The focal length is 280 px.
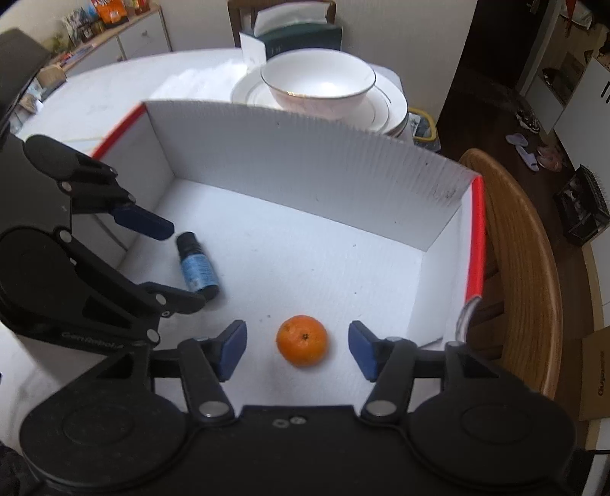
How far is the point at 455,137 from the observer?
4.700 feet

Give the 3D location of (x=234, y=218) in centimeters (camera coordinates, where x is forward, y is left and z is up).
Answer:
(26.5, 6.1, 4.0)

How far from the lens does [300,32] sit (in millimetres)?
327

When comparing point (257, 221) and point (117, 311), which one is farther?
point (257, 221)

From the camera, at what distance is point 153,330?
5.60 inches

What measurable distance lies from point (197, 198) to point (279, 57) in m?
0.182

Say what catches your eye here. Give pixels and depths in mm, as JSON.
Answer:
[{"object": "bottle", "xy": [196, 264], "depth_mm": 217}, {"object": "wooden chair", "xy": [534, 275], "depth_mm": 222}, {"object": "white bowl", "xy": [319, 82], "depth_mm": 269}, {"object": "orange", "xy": [302, 341], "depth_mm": 188}]

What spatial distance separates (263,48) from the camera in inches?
12.67

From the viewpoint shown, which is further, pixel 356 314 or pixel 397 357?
pixel 356 314

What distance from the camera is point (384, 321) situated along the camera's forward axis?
0.729 ft

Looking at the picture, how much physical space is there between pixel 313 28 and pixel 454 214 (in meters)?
0.372

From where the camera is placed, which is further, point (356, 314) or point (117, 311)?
point (356, 314)

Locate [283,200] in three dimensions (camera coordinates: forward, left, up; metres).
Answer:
(0.261, 0.014, 0.056)

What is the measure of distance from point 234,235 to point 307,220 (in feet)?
0.227

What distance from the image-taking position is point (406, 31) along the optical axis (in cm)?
76.0

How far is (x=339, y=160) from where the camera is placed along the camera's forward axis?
0.195 m

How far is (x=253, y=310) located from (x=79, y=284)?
144mm

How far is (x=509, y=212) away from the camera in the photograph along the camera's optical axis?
0.869 feet
